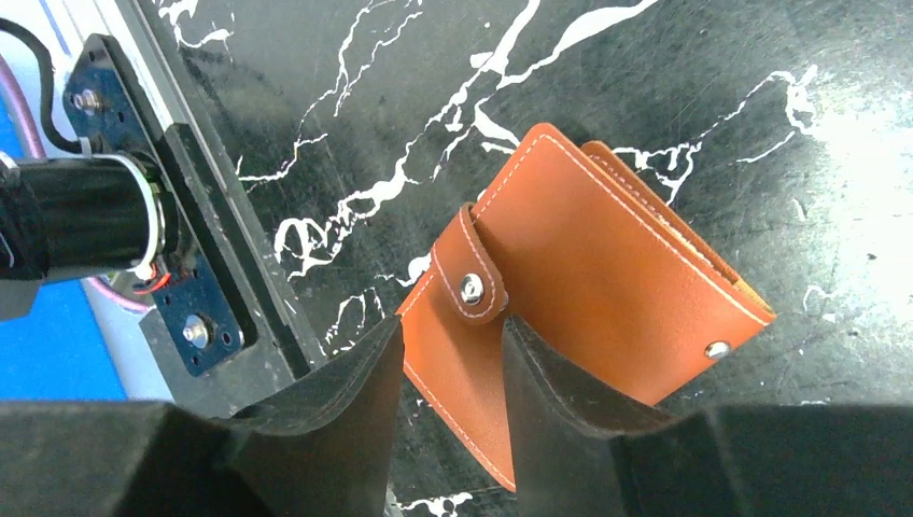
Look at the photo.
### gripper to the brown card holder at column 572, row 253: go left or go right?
right

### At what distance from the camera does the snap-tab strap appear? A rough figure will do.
approx. 0.15 meters

